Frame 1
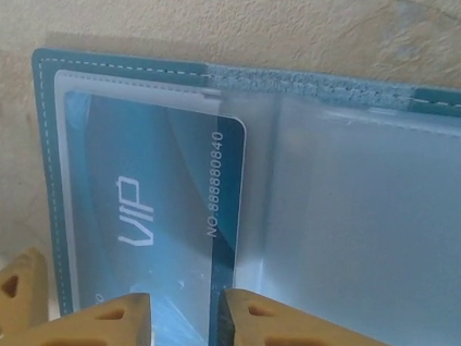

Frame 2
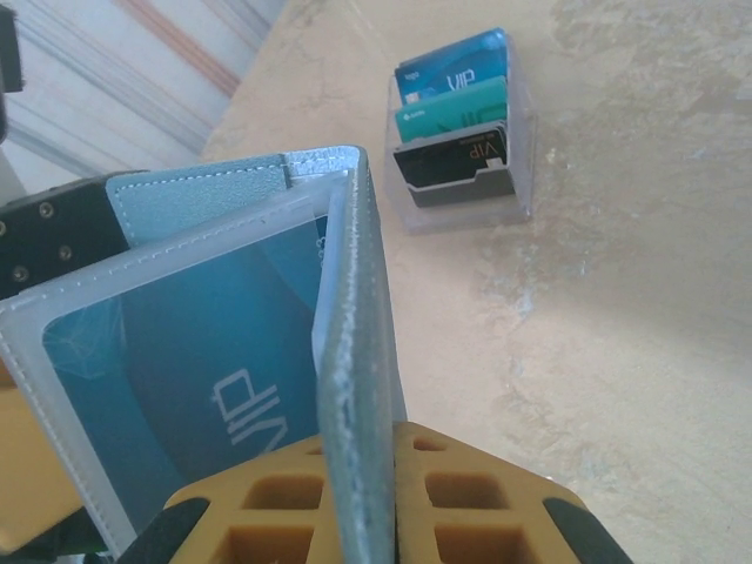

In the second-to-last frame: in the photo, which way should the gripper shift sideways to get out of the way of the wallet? Left.
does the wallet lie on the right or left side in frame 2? Left.
